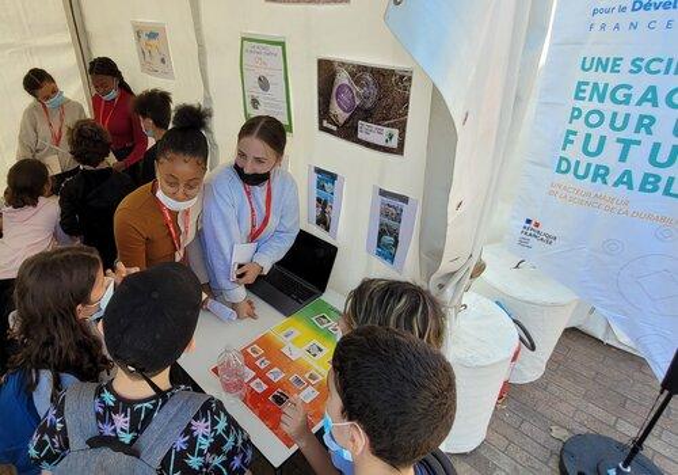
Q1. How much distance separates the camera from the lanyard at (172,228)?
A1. Estimated at 139.0 centimeters.

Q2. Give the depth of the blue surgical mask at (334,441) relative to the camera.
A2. I'd say 95.7 centimeters.

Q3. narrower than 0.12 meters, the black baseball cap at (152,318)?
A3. No.

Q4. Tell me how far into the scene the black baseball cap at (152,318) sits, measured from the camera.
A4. About 82.2 centimeters.

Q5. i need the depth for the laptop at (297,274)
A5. Looks like 164.7 centimeters.

